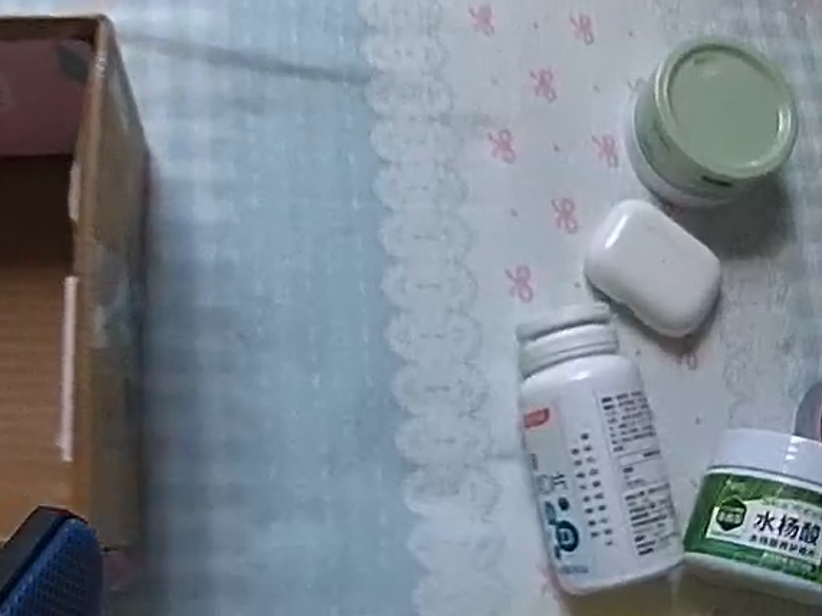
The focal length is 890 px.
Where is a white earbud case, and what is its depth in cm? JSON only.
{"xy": [653, 267], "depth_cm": 36.4}
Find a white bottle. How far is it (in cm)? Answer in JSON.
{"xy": [595, 454], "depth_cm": 31.1}
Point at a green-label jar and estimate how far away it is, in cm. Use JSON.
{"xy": [778, 519], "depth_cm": 30.2}
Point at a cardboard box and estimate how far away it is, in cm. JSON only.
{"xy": [107, 196], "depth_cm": 26.1}
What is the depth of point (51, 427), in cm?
31.0
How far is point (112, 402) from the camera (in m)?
0.261
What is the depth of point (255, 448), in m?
0.332
